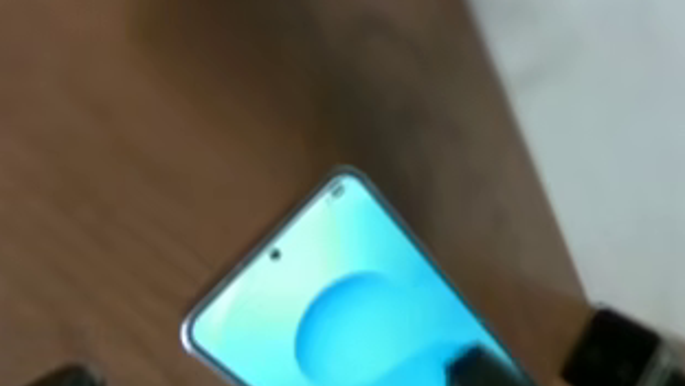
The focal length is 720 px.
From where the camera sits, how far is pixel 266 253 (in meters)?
0.206

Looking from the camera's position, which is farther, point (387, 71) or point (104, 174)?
point (387, 71)

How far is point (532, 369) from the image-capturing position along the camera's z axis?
3.196 feet

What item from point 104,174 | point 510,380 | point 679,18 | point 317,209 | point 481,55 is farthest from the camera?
point 481,55

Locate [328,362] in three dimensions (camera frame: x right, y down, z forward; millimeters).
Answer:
(-4, 53, 228)

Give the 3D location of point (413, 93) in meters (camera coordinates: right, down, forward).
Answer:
(0.054, -0.074, 0.525)

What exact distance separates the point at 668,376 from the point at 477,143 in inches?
14.00

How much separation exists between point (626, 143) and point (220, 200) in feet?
1.285

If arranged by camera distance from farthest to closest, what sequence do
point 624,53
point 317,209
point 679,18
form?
1. point 624,53
2. point 679,18
3. point 317,209

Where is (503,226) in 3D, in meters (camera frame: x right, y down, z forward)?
(0.169, 0.035, 0.735)

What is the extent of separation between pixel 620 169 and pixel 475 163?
15.8 cm

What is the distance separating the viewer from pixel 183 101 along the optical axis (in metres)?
0.371

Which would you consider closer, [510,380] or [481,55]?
[510,380]

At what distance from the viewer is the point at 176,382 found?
438mm

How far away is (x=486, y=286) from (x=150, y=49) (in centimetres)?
50.5

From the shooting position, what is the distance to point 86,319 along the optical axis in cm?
37.2

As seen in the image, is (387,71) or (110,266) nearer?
(110,266)

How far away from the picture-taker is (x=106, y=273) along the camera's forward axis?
0.371 metres

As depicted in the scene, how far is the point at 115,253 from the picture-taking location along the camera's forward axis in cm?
37.2

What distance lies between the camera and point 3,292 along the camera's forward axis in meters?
0.333

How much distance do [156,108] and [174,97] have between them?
1.1 cm

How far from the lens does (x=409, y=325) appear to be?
23.7 centimetres

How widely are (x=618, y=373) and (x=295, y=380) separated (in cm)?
15.6
